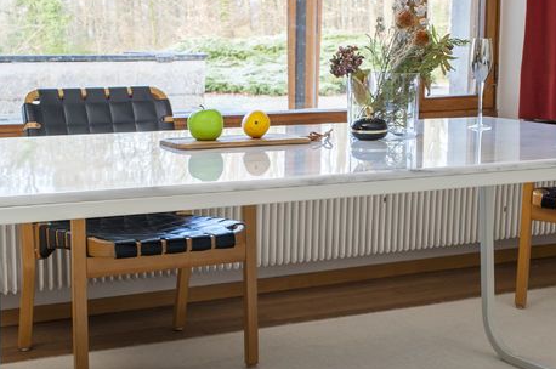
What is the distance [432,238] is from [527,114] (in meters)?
0.68

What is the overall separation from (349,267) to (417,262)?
34 cm

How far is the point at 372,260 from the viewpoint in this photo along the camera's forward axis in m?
4.48

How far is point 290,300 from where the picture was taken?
409cm

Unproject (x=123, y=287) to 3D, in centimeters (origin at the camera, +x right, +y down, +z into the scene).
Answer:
(-57, 38, 389)

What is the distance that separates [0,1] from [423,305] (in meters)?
1.90

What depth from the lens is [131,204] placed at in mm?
1943

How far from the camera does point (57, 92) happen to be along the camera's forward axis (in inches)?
133

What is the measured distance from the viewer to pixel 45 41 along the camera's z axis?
381cm

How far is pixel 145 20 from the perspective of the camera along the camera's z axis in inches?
157

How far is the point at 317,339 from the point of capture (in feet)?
11.7

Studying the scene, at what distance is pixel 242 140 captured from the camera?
8.89 feet

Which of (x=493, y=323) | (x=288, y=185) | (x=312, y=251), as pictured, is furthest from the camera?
(x=312, y=251)

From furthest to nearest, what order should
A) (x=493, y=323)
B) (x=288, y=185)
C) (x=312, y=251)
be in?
(x=312, y=251) → (x=493, y=323) → (x=288, y=185)

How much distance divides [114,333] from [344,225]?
3.61 ft

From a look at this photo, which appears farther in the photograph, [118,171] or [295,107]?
[295,107]

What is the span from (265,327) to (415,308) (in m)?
0.62

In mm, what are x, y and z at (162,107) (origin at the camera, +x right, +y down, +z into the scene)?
(-384, -255, 3525)

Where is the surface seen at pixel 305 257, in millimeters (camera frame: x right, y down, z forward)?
(108, 290, 4181)

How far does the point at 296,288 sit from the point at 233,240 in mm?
1250

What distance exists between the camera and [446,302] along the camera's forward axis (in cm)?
407

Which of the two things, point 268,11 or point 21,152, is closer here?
point 21,152

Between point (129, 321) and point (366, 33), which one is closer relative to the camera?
point (129, 321)
